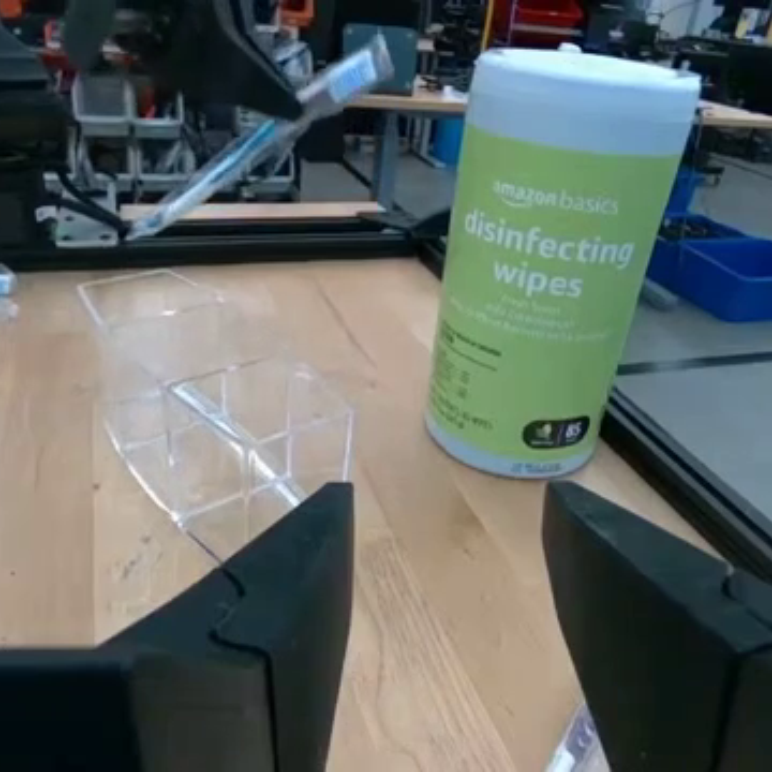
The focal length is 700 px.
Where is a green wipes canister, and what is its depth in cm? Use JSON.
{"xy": [580, 116], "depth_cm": 29.3}
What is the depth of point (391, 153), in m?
2.496
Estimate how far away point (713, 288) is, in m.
2.787
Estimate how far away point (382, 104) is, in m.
2.060
